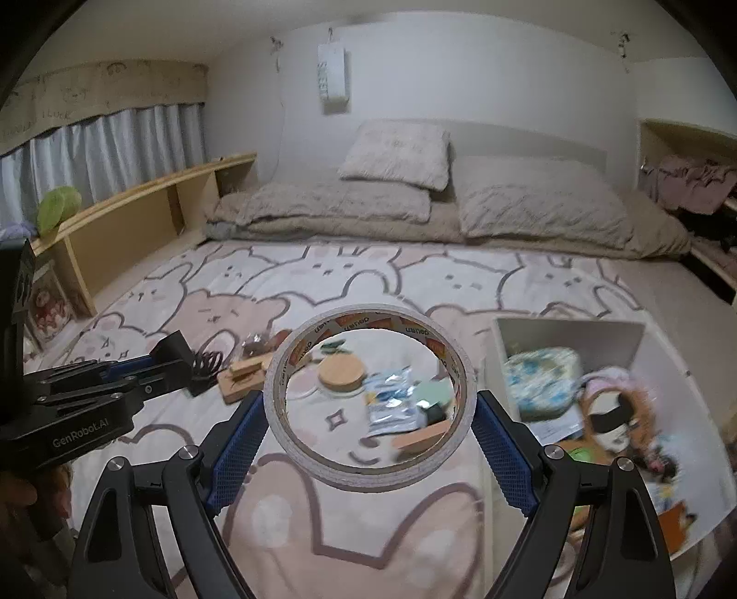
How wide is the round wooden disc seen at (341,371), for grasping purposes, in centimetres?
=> ~6.5 cm
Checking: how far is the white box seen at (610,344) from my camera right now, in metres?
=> ~0.292 m
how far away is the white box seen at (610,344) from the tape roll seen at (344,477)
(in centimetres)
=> ~40.1 cm
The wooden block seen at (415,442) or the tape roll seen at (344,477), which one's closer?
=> the tape roll
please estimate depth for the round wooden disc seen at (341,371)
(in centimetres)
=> ~39.1 cm
